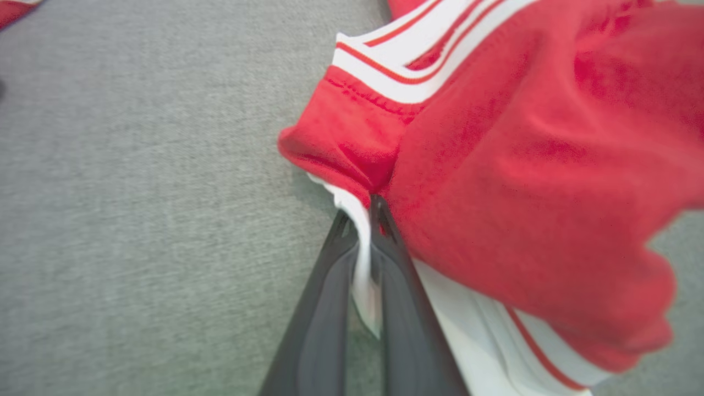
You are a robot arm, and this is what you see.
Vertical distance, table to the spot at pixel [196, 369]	0 inches
